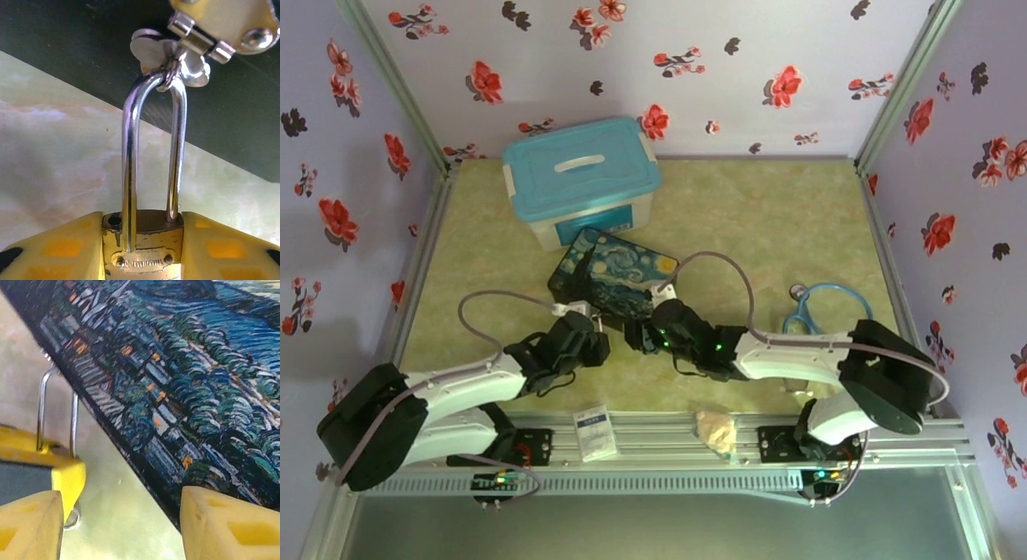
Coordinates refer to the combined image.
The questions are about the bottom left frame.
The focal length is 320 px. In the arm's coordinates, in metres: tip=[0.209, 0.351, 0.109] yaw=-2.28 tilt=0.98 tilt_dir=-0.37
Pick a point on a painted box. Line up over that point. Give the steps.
Painted box: at (220, 330)
Spot straight below the gripper: (143, 507)
Gap right in the image ~ 0.035 m
Gap up in the image ~ 0.058 m
Image right, in the arm's axes = (cos(yaw), sin(yaw)) = (cos(-2.28), sin(-2.28)) = (-0.651, -0.759)
Image up, in the arm's axes = (-sin(yaw), cos(yaw)) = (0.759, -0.651)
Move = gap right * image right + gap up * image up = 0.035 * (-0.651, -0.759) + 0.058 * (0.759, -0.651) = (0.021, -0.064) m
Goal = tip + move = (0.209, 0.351) + (0.021, -0.064) = (0.230, 0.287) m
Length of the move = sqrt(0.021**2 + (-0.064)**2) = 0.067 m
Already lined up (within 0.02 m)? 0.067 >= 0.02, so no
